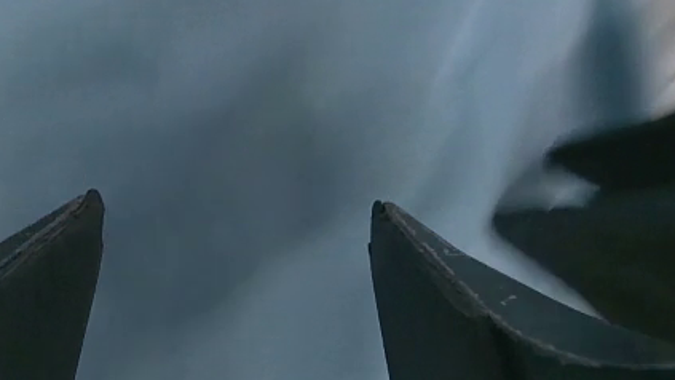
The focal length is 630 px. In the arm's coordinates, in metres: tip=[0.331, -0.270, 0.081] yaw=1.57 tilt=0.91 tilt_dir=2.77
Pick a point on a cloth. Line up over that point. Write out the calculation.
Cloth: at (232, 34)
Going straight down, the gripper lands at: (166, 182)
Offset right in the picture: about 0.021 m
Offset up in the picture: about 0.049 m
Picture right, in the arm's axes = (cos(yaw), sin(yaw)) = (cos(1.57), sin(1.57)) = (0.001, 1.000)
Picture up, in the arm's axes = (-sin(yaw), cos(yaw)) = (-1.000, 0.001)
Move = offset right * picture right + offset up * picture up = 0.021 * (0.001, 1.000) + 0.049 * (-1.000, 0.001) = (-0.049, 0.021) m
Goal = tip + move = (0.331, -0.270) + (-0.049, 0.021) = (0.282, -0.249) m
Length of the move = sqrt((-0.049)^2 + 0.021^2) = 0.053 m
Lined up before the move (within 0.02 m)? 0.053 >= 0.02, so no
